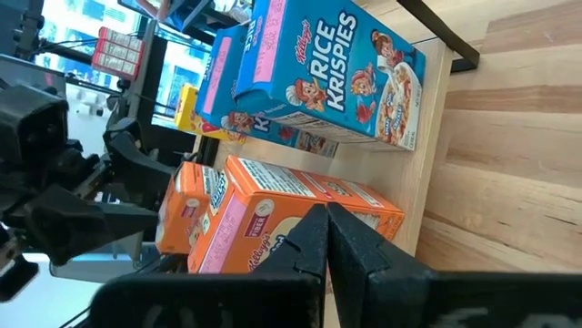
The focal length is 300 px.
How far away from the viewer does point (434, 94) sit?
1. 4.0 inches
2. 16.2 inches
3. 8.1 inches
3
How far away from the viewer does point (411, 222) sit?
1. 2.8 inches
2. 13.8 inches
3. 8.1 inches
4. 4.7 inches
3
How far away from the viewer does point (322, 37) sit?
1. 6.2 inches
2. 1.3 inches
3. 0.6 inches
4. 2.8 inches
1
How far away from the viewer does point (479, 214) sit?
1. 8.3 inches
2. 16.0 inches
1
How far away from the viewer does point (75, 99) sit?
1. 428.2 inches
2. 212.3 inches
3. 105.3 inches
3
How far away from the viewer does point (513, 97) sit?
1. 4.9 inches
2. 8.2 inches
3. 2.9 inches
2
